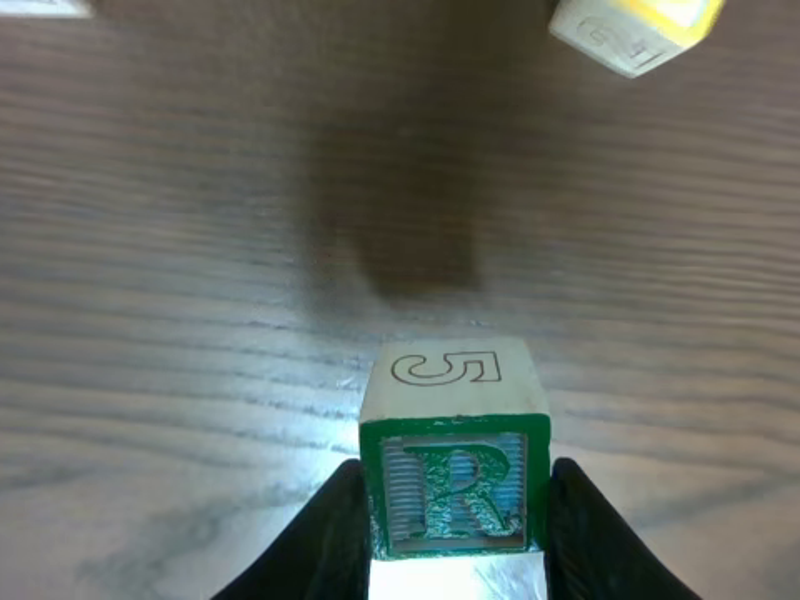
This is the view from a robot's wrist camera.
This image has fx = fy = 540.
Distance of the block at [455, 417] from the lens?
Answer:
8.4 cm
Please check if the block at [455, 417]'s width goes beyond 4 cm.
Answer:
no
